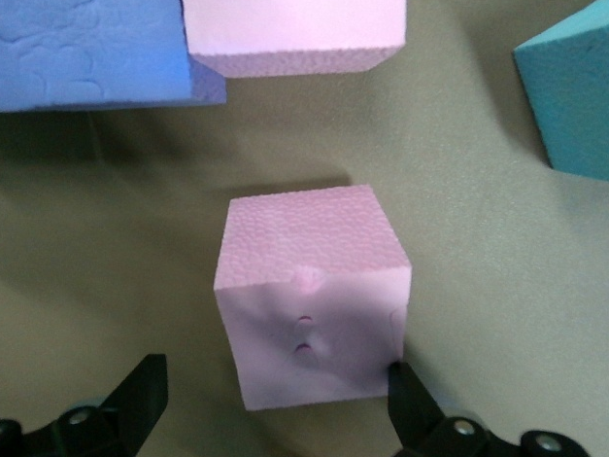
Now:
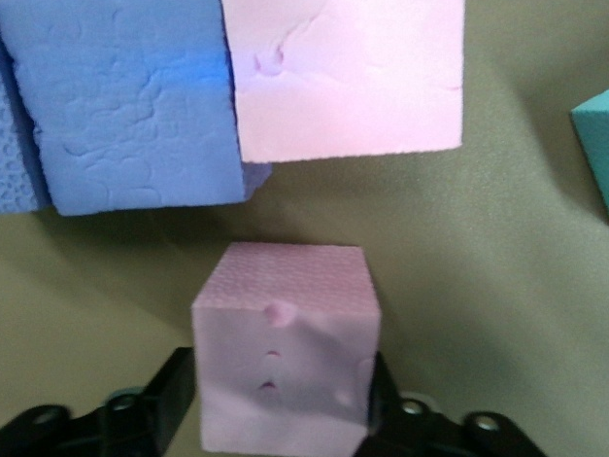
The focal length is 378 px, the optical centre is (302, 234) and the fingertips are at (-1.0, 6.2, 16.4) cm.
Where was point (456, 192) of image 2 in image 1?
[408, 129]
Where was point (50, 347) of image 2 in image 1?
out of view
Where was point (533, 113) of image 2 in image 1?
[478, 51]
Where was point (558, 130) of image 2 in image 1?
[502, 70]
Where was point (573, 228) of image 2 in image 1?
[516, 168]
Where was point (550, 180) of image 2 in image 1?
[495, 119]
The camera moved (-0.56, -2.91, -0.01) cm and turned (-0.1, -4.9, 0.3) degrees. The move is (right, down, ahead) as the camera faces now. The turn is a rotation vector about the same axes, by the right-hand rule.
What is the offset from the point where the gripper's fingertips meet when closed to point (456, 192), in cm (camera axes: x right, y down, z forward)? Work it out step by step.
In image 1: (408, 129)
Lens distortion: small
With the camera's turn undone = (408, 129) rotated by (0.1, 4.9, -0.3) degrees = (443, 125)
Parallax in y = 125 − 192 = -67 px
Pixels from centre = 125 − 234 = -109 px
Depth = (focal length × move down − pixels from centre × move ahead) ÷ parallax = (378 × (-2.91) − (-109) × (-0.01)) ÷ (-67) = (-1099.98 − 1.09) ÷ (-67) = -1101.07 ÷ (-67) = 16.4 cm
Right of the camera = (x − centre x) × depth ÷ focal length = (456 − 302) × 16.4 ÷ 378 = 6.7 cm
Down from the camera = (y − centre y) × depth ÷ focal length = (192 − 234) × 16.4 ÷ 378 = -1.8 cm
Offset = (right, down, depth) − fingertips = (6.7, -1.8, 16.4) − (-1.0, 6.2, 16.4) = (7.7, -8.0, 0.0) cm
If I closed now, would that point be between the fingertips? no
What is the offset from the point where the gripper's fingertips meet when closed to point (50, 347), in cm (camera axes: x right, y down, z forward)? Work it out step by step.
In image 1: out of view, so can't triangulate
Depth ≈ 19.9 cm
Right of the camera ≈ -13.5 cm
Down from the camera ≈ 6.0 cm
Offset = (right, down, depth) − fingertips = (-13.5, 6.0, 19.9) − (-1.0, 6.2, 16.4) = (-12.5, -0.2, 3.5) cm
If I closed now, would that point be between the fingertips? no
